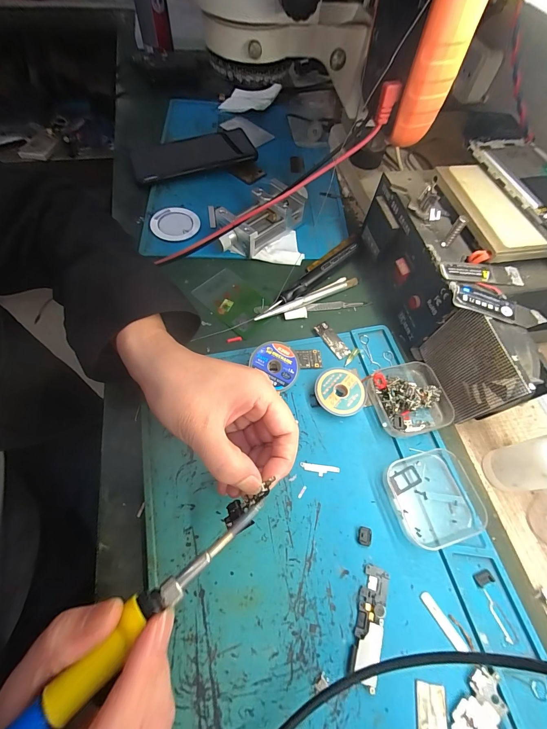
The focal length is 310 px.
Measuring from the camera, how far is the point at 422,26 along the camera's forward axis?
0.570ft

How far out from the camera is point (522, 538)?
0.790ft

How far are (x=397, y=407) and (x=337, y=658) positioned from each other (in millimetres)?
179

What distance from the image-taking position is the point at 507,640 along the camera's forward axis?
207 millimetres

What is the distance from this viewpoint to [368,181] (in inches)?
16.20

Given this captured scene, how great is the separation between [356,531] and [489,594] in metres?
0.100

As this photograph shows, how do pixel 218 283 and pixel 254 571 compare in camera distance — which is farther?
pixel 218 283

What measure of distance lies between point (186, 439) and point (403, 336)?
24.0 cm

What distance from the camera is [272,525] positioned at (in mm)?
230

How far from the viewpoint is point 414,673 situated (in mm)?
196

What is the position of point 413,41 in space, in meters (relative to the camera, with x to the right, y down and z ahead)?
(0.083, -0.192, 0.181)

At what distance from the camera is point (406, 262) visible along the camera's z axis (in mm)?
287

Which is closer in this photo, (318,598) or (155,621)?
(155,621)

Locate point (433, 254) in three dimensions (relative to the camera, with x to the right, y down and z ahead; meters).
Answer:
(0.134, -0.092, 0.256)

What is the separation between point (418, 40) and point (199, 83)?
47.1 centimetres

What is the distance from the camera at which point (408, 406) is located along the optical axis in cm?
26.3

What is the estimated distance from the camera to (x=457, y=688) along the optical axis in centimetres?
19.2

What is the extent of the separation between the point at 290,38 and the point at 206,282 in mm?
234

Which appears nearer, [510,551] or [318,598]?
[318,598]

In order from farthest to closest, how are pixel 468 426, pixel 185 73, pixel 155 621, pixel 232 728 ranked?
pixel 185 73
pixel 468 426
pixel 232 728
pixel 155 621

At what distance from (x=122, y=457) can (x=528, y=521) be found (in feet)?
1.091

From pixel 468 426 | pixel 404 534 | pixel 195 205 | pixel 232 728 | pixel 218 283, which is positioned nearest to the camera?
pixel 232 728

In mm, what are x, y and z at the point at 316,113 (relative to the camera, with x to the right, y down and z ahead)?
(70, -406, 494)
